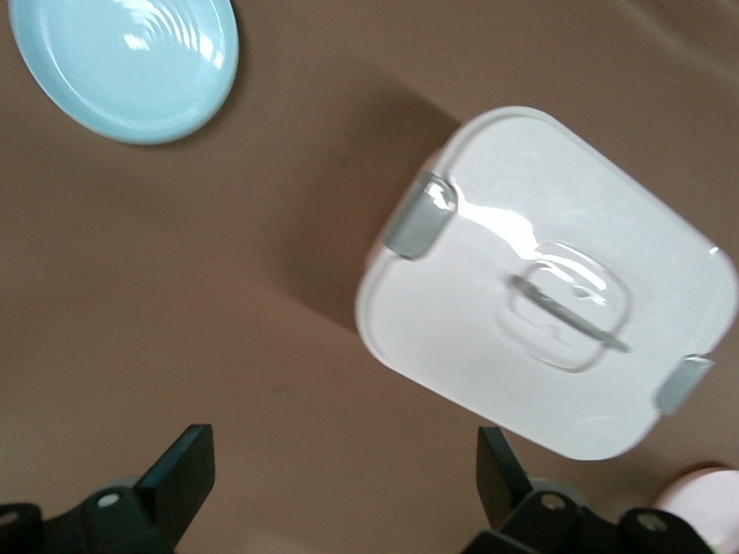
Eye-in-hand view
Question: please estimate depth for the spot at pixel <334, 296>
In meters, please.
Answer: The spot at pixel <334, 296> sits about 0.508 m away.

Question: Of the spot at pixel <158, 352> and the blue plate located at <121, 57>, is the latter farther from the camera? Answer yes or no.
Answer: no

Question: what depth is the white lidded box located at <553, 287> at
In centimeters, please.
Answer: It's 37.4 cm away.

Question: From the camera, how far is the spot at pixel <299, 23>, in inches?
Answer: 16.9 in.

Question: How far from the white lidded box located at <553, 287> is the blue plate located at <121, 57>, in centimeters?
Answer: Approximately 43.8 cm.

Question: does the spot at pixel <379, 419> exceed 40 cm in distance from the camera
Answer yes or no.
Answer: yes

